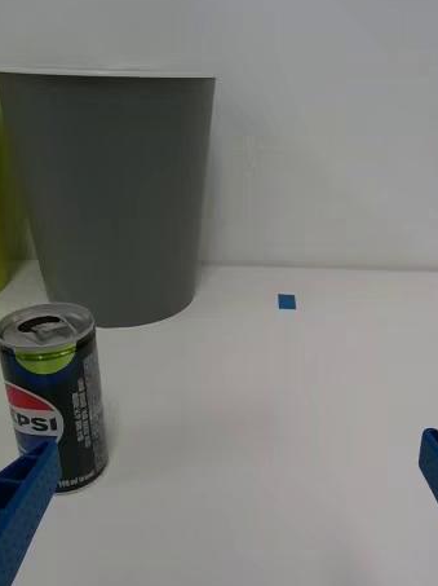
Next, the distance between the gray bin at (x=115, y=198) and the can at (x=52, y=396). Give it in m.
About 0.211 metres.
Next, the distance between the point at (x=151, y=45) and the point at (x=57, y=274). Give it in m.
About 0.270 metres.
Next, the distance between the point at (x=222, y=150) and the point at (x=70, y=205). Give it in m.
About 0.226 metres.
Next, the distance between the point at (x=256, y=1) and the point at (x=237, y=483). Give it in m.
About 0.473 metres.
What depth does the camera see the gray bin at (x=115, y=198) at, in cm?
About 43.5 centimetres.
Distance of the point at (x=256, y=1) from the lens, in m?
About 0.529 metres.
